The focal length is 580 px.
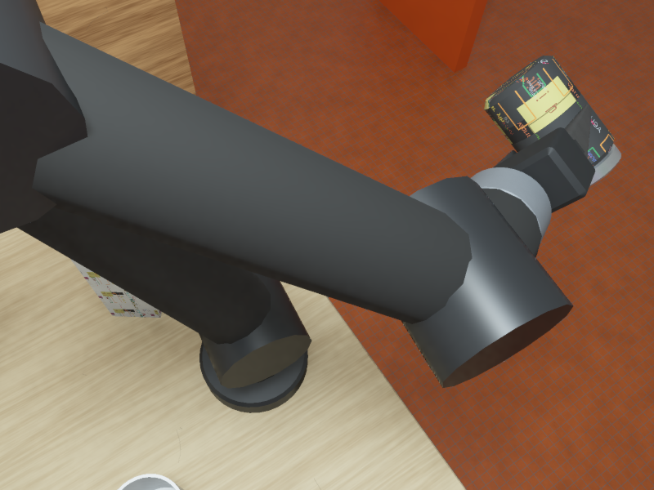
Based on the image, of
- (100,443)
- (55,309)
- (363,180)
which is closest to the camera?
(363,180)

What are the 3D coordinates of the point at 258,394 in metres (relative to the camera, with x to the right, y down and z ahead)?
(-0.079, 0.174, 0.673)

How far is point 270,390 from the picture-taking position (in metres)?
0.675

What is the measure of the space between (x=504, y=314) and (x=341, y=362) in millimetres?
415

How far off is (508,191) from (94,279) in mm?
467

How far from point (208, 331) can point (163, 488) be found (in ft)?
0.836

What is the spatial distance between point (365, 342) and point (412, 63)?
115.6cm

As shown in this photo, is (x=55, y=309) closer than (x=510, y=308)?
No

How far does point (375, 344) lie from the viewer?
1.661 meters

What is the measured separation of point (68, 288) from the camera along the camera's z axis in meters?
0.769

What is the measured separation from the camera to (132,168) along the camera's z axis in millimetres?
254

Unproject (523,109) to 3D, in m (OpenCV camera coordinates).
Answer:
(0.192, -0.132, 0.565)

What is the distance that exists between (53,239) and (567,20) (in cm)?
253.9

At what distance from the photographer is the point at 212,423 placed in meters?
0.689

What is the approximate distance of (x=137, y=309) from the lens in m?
0.731

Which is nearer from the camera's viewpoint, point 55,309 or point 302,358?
point 302,358

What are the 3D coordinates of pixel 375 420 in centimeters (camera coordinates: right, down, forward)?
(5.9, 21.1, 69.7)

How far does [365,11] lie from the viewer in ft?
7.786

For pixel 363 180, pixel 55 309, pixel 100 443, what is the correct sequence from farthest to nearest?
1. pixel 55 309
2. pixel 100 443
3. pixel 363 180

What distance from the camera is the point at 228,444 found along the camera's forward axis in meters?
0.677

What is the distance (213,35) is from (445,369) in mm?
2176

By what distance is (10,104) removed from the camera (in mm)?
212
